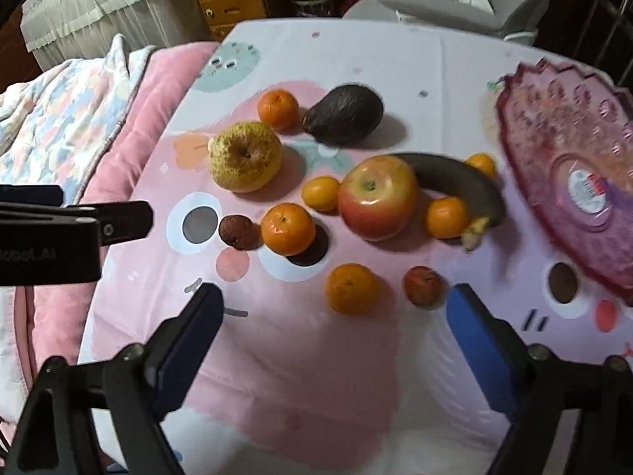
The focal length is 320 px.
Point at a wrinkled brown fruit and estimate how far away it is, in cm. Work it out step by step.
Pixel: (237, 232)
Edges: (240, 214), (240, 250)
Apparent size = 250 - 214 = 36 px
True size: about 3.2 cm
Distance from the camera = focal length * true size / apparent size = 320 * 3.2 / 36 = 28.4 cm
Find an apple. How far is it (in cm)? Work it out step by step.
Pixel: (378, 196)
Edges: (348, 228), (410, 166)
Apparent size = sqrt((410 - 348)^2 + (228 - 166)^2) = 88 px
True size: about 6.7 cm
Distance from the camera = focal length * true size / apparent size = 320 * 6.7 / 88 = 24.4 cm
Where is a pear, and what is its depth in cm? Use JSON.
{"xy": [246, 163], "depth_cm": 26.5}
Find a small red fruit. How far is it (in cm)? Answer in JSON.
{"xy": [422, 285], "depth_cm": 22.2}
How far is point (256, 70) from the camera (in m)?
0.40
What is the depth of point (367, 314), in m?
0.24
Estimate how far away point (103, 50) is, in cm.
122.8
